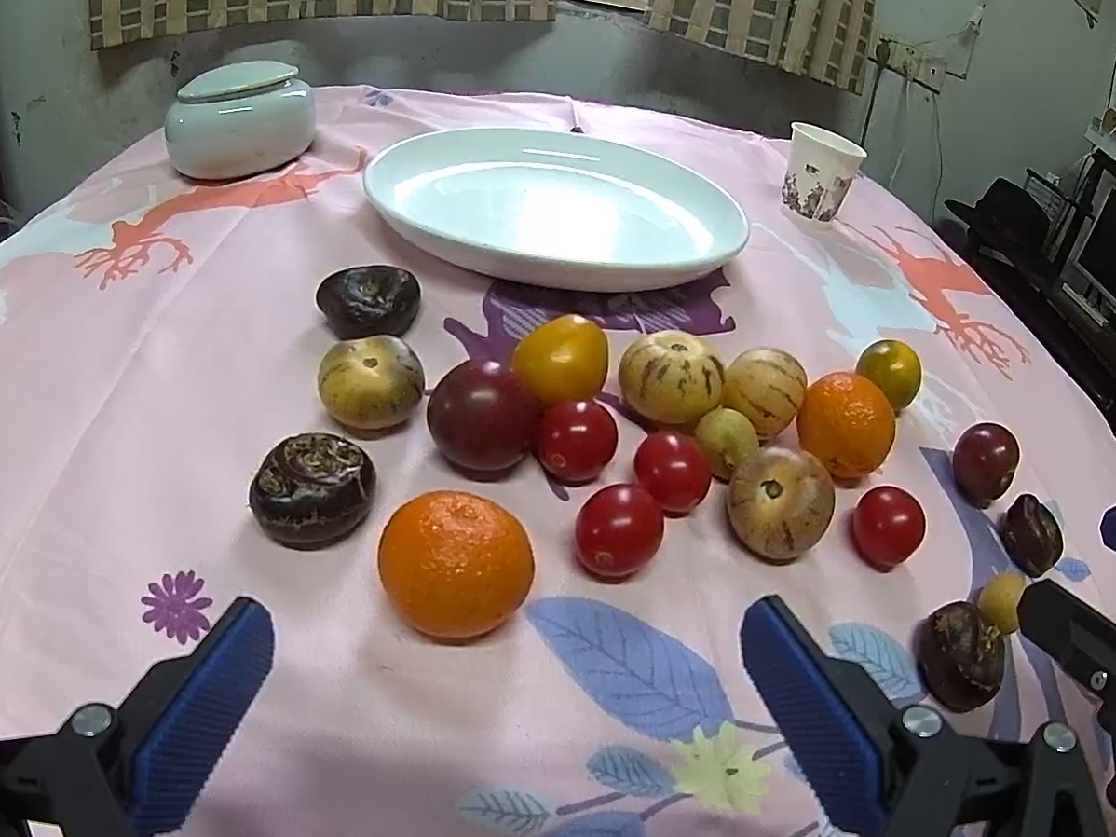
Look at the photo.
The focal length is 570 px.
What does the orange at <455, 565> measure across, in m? Looks like 0.044 meters.
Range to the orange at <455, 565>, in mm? I'd say 150 millimeters.
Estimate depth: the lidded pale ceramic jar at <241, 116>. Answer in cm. 36.9 centimeters or so.
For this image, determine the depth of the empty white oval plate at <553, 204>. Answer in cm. Its depth is about 38.2 centimeters.
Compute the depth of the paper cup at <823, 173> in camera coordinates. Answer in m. It's roughly 0.395 meters from the lens.
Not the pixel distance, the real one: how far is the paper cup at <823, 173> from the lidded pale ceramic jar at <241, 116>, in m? ~0.481 meters
